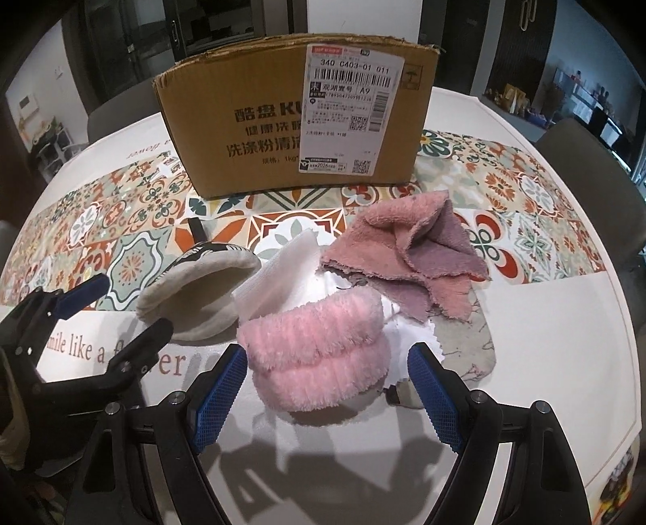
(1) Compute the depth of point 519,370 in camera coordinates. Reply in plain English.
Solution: Looks like 15 cm.
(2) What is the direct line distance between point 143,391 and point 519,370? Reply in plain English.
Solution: The distance is about 31 cm.
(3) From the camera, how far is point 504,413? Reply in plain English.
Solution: That's 6 cm.
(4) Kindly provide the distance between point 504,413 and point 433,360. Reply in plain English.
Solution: It's about 4 cm.
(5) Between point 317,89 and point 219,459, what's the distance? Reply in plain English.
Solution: Looks like 28 cm.
